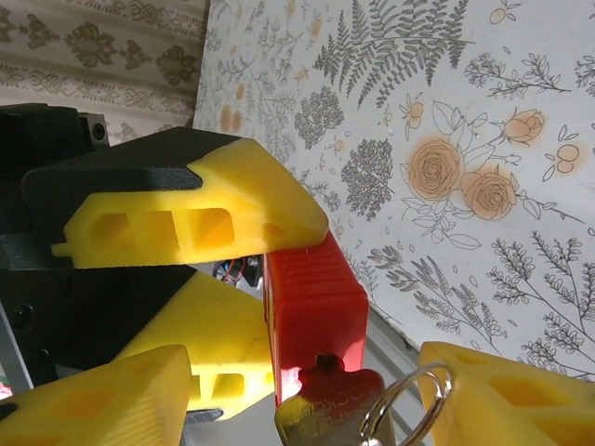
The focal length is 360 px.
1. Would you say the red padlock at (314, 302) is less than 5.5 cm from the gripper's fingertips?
Yep.
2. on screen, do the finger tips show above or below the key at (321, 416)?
The finger tips appear above the key at (321, 416) in the image.
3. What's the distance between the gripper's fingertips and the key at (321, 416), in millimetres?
21 mm away.
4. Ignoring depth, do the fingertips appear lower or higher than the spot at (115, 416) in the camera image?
In the camera image, the fingertips appear higher than the spot at (115, 416).
